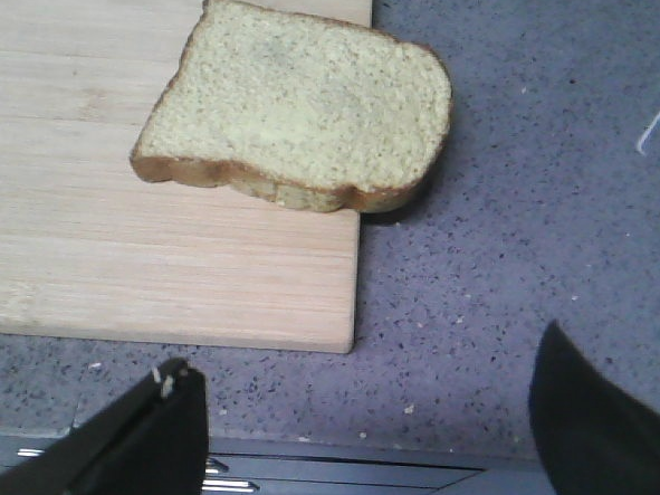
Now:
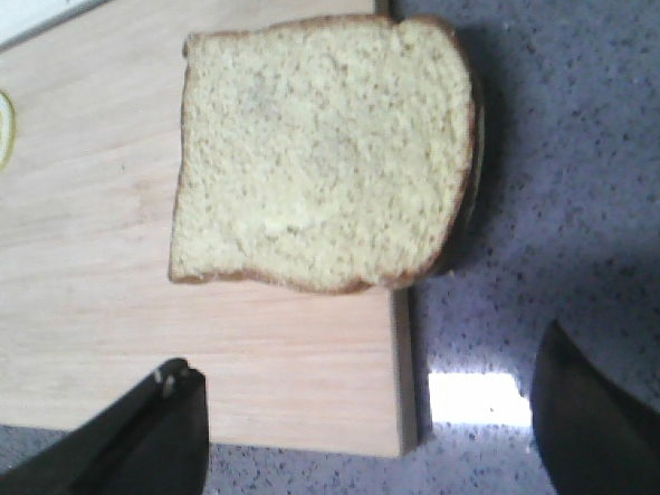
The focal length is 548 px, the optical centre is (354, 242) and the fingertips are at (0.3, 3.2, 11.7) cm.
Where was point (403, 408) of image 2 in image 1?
[354, 306]
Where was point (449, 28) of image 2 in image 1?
[437, 57]
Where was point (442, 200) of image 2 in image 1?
[425, 149]
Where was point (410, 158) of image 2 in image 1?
[403, 118]
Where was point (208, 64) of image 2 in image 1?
[226, 17]
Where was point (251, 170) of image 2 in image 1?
[256, 94]
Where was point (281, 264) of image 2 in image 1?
[274, 163]
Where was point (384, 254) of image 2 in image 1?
[375, 172]
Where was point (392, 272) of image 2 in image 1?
[380, 185]
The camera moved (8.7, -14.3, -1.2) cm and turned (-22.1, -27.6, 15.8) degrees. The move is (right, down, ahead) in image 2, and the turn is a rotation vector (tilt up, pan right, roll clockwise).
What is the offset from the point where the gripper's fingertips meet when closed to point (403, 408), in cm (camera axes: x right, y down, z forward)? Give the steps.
In image 1: (354, 306)
Lens distortion: small
With the camera's turn undone = (354, 306) rotated by (22.1, 27.6, -15.8) degrees = (634, 38)
Parallax in y = 38 - 408 = -370 px
Pixels from centre = 38 - 242 = -204 px
Depth = (focal length * move down - pixels from centre * move ahead) / parallax = (548 * (-14.3) - (-204) * (-1.2)) / (-370) = (-7836.4 - 244.8) / (-370) = -8081.2 / (-370) = 21.8 cm
Right of the camera = (x - centre x) * depth / focal length = (403 - 354) * 21.8 / 548 = 1.9 cm
Down from the camera = (y - centre y) * depth / focal length = (408 - 242) * 21.8 / 548 = 6.6 cm
From the fingertips = (right, down, depth) - fingertips = (1.9, 6.6, 21.8) - (0.3, 3.2, 11.7) = (1.6, 3.4, 10.1) cm
Between the fingers? no
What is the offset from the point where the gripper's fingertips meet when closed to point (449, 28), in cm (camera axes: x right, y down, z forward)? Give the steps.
In image 1: (437, 57)
Lens distortion: small
With the camera's turn undone = (437, 57) rotated by (22.1, 27.6, -15.8) degrees = (701, -395)
Parallax in y = -395 - 28 = -423 px
Pixels from centre = -395 - 242 = -637 px
Depth = (focal length * move down - pixels from centre * move ahead) / parallax = (548 * (-14.3) - (-637) * (-1.2)) / (-423) = (-7836.4 - 764.4) / (-423) = -8600.8 / (-423) = 20.3 cm
Right of the camera = (x - centre x) * depth / focal length = (449 - 354) * 20.3 / 548 = 3.5 cm
Down from the camera = (y - centre y) * depth / focal length = (28 - 242) * 20.3 / 548 = -7.9 cm
From the fingertips = (right, down, depth) - fingertips = (3.5, -7.9, 20.3) - (0.3, 3.2, 11.7) = (3.2, -11.1, 8.6) cm
Between the fingers? no
